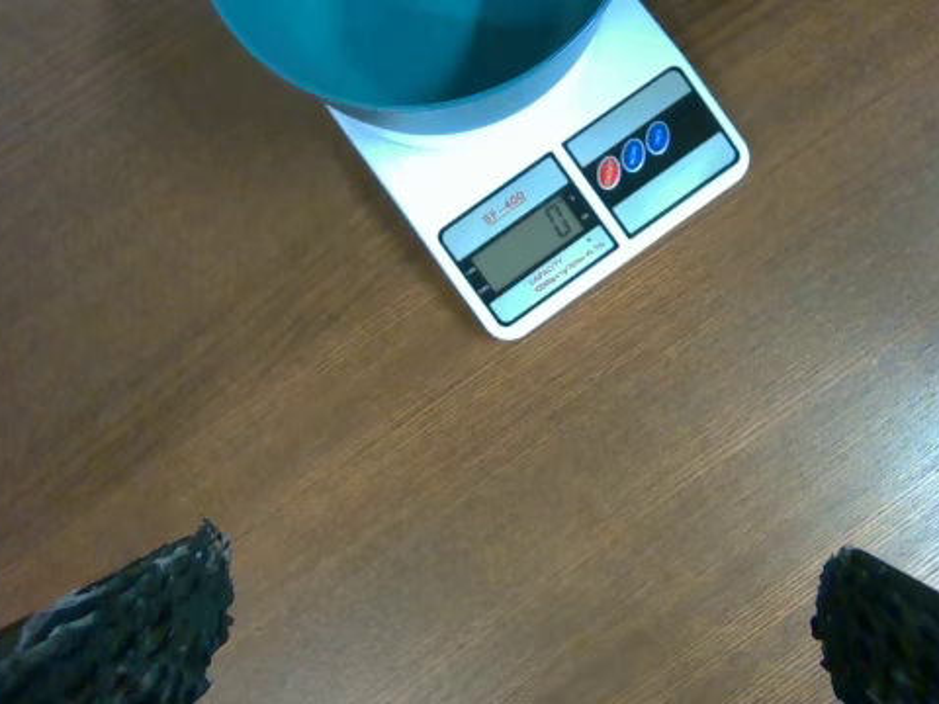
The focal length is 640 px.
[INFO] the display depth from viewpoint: 301 mm
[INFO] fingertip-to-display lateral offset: 6 mm to the right
